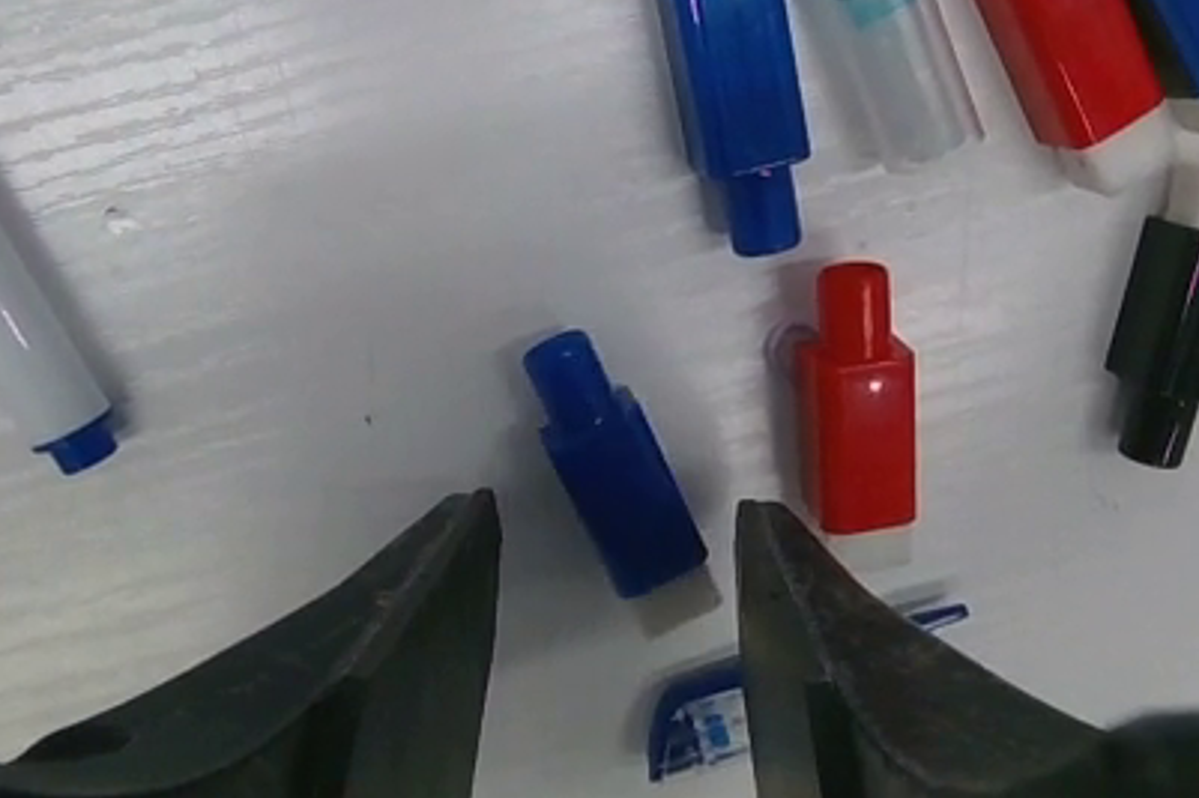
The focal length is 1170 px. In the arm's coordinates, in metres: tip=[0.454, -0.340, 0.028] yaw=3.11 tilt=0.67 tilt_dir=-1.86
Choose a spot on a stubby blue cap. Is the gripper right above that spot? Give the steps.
Stubby blue cap: pixel (602, 446)
Going straight down, the gripper lands at: (614, 517)
Offset right in the picture ≈ -0.001 m
Offset up in the picture ≈ 0.010 m
Picture right, in the arm's axes = (cos(yaw), sin(yaw)) = (cos(3.11), sin(3.11)) = (-1.000, 0.032)
Picture up, in the arm's axes = (-sin(yaw), cos(yaw)) = (-0.032, -1.000)
Move = offset right × picture right + offset up × picture up = -0.001 × (-1.000, 0.032) + 0.010 × (-0.032, -1.000) = (0.001, -0.010) m
Goal = tip + move = (0.454, -0.340) + (0.001, -0.010) = (0.455, -0.350) m
Length of the move = √(0.001² + (-0.010)²) = 0.010 m
Lined up (within 0.02 m)? 0.010 < 0.02, so yes
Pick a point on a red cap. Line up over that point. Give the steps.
Red cap: pixel (853, 366)
Going straight down, the gripper lands at: (614, 517)
Offset right in the picture ≈ 0.029 m
Offset up in the picture ≈ 0.020 m
Picture right, in the arm's axes = (cos(yaw), sin(yaw)) = (cos(3.11), sin(3.11)) = (-1.000, 0.032)
Picture up, in the arm's axes = (-sin(yaw), cos(yaw)) = (-0.032, -1.000)
Move = offset right × picture right + offset up × picture up = 0.029 × (-1.000, 0.032) + 0.020 × (-0.032, -1.000) = (-0.030, -0.019) m
Goal = tip + move = (0.454, -0.340) + (-0.030, -0.019) = (0.424, -0.359) m
Length of the move = √((-0.030)² + (-0.019)²) = 0.036 m
Already lined up (within 0.02 m)? 0.036 ≥ 0.02, so no
